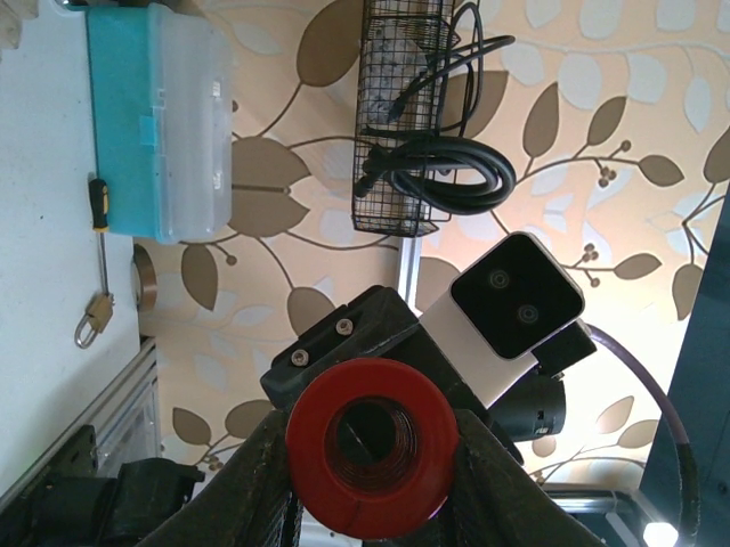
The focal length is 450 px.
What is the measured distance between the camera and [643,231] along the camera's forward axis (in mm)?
744

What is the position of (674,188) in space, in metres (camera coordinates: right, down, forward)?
(0.502, -0.150, 0.729)

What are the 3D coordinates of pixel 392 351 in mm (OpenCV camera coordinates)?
(7, 25, 152)

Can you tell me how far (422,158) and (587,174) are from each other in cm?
34.0

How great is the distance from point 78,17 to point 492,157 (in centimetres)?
47.8

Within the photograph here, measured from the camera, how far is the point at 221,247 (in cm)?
72.0

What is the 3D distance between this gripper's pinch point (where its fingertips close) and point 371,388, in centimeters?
1.8

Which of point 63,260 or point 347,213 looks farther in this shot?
point 347,213

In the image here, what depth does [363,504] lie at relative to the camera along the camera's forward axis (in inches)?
3.00

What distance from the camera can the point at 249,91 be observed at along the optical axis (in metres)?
0.663

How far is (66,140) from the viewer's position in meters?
0.462

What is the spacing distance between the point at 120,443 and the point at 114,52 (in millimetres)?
511

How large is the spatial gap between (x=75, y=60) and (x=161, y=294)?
1.213ft

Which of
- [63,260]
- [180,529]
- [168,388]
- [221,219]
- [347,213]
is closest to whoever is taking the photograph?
[180,529]

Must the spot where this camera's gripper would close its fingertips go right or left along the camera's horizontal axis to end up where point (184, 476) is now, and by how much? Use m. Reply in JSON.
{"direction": "left", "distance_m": 0.183}

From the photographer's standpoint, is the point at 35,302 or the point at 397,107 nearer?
the point at 35,302

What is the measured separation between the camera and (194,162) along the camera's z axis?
1.780 feet

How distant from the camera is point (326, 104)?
67.4 centimetres

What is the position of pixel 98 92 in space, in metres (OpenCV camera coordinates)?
(-0.313, -0.213, 0.502)

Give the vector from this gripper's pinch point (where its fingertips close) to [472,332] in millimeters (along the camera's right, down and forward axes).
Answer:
(35, -15, 62)

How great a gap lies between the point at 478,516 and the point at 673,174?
84.1cm

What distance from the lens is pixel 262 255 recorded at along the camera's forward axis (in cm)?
72.8

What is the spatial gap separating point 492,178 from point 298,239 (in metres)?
0.328

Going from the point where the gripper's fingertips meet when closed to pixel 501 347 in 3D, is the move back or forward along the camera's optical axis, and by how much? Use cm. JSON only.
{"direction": "forward", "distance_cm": 6.0}

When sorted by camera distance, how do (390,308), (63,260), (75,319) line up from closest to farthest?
(390,308)
(63,260)
(75,319)

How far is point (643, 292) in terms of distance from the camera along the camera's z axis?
773mm
